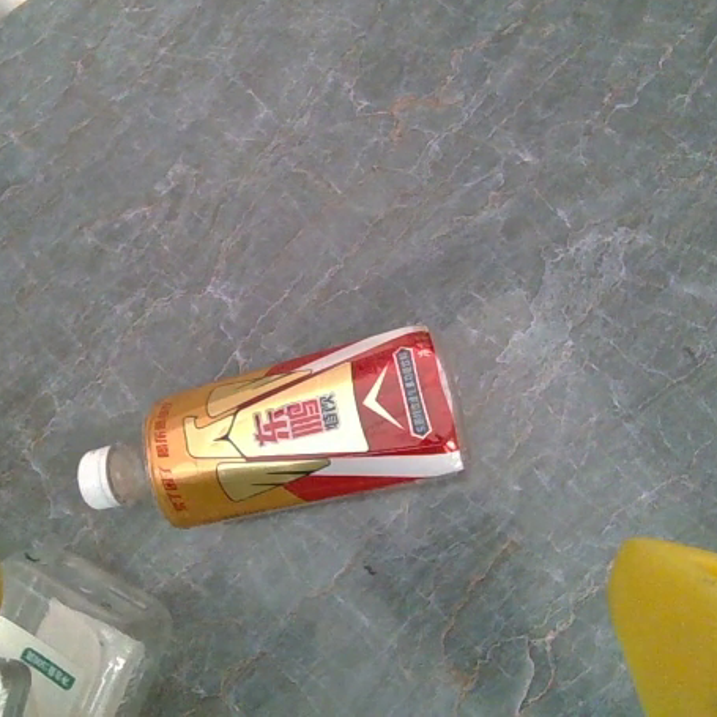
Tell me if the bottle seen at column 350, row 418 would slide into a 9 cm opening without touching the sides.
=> yes
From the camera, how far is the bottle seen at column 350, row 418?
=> 10.1 in
